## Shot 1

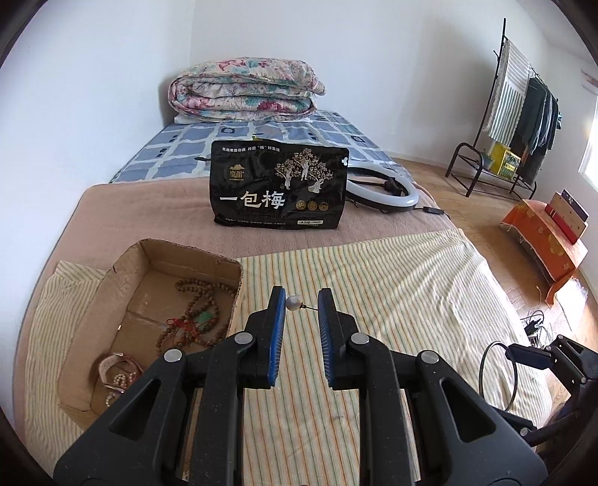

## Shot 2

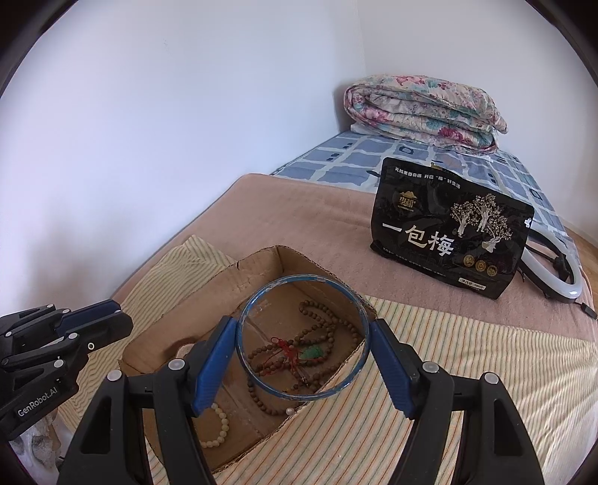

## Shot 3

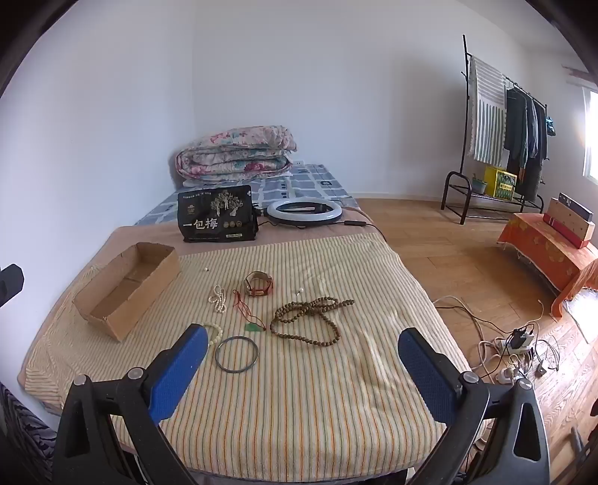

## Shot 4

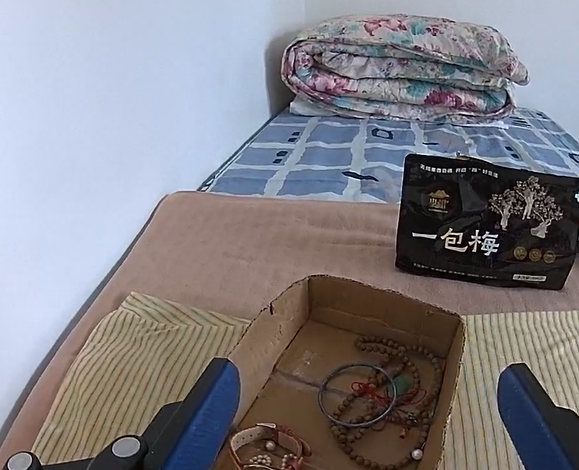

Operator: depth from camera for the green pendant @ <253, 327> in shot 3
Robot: It's 37.9 centimetres away.
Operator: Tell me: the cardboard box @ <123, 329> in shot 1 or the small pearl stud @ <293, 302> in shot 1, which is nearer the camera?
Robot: The small pearl stud is in front.
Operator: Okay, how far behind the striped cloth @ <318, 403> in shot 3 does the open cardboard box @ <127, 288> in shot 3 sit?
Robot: Close to 18.6 centimetres.
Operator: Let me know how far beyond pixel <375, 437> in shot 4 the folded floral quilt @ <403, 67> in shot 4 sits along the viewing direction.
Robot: Roughly 79.5 centimetres farther from the camera.
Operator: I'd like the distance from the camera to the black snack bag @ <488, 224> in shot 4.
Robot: I'd say 45.7 centimetres.
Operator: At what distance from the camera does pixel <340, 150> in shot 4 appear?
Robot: That's 94.1 centimetres.
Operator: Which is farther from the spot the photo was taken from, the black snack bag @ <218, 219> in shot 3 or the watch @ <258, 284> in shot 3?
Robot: Probably the black snack bag.
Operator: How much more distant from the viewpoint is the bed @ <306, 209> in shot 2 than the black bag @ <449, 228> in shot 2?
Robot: About 19.9 centimetres.
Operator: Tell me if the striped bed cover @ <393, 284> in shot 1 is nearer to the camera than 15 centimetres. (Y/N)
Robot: N
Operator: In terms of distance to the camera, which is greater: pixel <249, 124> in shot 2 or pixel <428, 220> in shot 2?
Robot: That's pixel <249, 124> in shot 2.
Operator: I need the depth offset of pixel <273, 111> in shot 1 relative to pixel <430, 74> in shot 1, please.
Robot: About -29.7 centimetres.
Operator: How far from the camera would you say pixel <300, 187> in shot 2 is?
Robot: Looks like 53.5 centimetres.
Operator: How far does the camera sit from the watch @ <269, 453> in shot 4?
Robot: Estimated at 29.7 centimetres.
